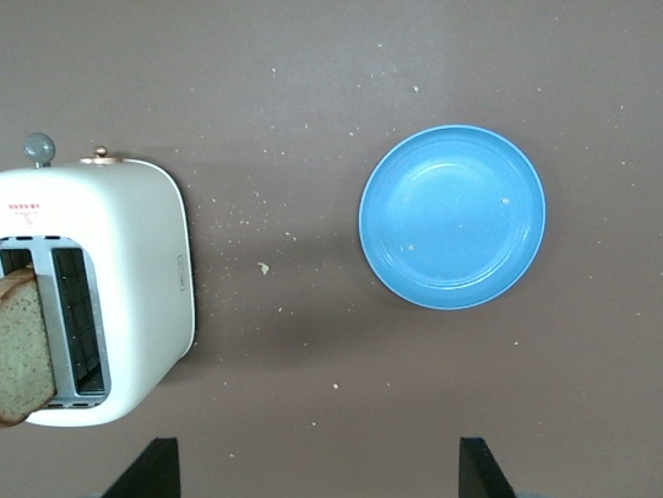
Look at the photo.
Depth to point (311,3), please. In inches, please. approx. 19.1 inches
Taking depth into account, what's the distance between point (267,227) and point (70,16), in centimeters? approx. 28.8 centimeters
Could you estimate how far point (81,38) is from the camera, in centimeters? approx. 50.1 centimeters
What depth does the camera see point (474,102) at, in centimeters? approx. 50.0 centimeters
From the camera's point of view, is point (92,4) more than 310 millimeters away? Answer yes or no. yes
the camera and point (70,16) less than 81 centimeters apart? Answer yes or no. yes
